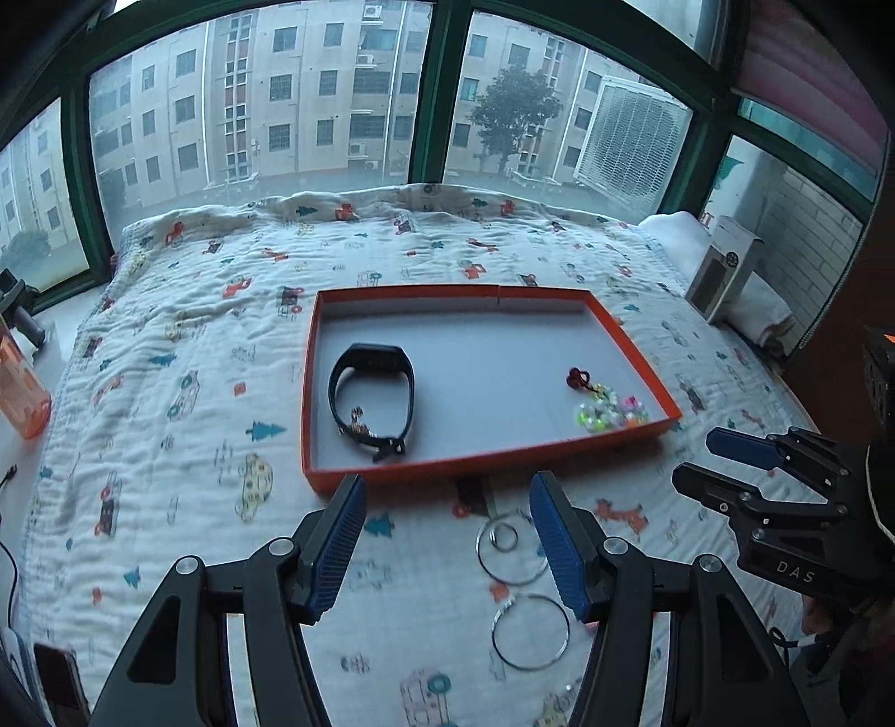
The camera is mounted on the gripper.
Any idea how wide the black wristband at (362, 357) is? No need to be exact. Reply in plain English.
The real width of the black wristband at (362, 357) is roughly 6 centimetres.
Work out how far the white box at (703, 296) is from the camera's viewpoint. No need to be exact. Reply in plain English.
In camera coordinates, the white box at (703, 296) has a depth of 45 centimetres.
